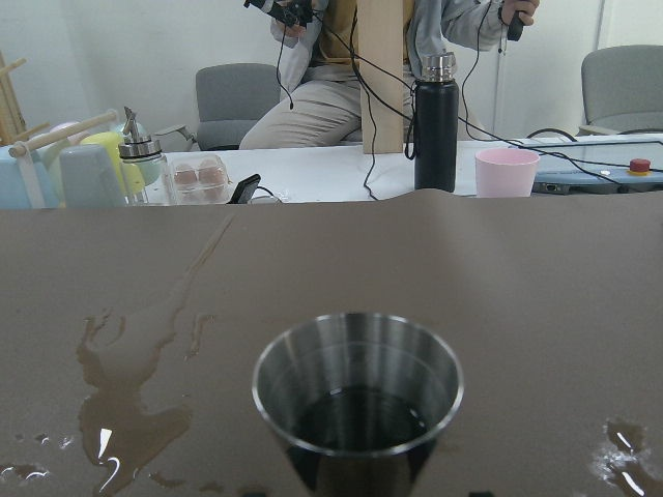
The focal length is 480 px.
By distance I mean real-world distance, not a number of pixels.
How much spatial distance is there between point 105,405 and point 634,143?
3.365ft

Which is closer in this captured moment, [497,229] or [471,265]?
[471,265]

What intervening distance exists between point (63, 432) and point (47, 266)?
0.776 ft

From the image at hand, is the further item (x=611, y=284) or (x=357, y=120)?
(x=357, y=120)

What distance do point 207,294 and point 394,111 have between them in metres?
0.810

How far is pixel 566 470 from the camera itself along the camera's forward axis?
0.215 m

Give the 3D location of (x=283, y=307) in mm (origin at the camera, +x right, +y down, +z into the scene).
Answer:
(-36, 41, 354)

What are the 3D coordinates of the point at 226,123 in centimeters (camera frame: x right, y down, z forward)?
(-49.2, -59.5, 224.5)

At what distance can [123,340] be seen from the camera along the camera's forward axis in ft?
1.080

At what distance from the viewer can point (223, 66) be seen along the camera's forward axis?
2.199 meters

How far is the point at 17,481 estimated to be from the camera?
0.228 metres

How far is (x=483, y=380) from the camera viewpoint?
0.270m

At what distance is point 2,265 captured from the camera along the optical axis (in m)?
0.449

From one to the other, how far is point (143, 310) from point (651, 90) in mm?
2110

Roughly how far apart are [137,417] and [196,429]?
3.6 centimetres

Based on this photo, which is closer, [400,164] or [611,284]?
[611,284]

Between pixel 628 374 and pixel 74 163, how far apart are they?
0.621 meters

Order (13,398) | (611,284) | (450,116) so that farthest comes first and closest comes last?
(450,116) > (611,284) > (13,398)

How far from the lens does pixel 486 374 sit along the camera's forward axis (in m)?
0.275

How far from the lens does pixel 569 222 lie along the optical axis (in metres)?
0.452

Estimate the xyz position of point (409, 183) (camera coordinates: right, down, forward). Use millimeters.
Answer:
(146, -127, 906)

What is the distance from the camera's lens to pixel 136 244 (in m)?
0.473

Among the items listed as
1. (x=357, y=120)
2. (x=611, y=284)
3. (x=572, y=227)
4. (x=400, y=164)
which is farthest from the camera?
(x=357, y=120)
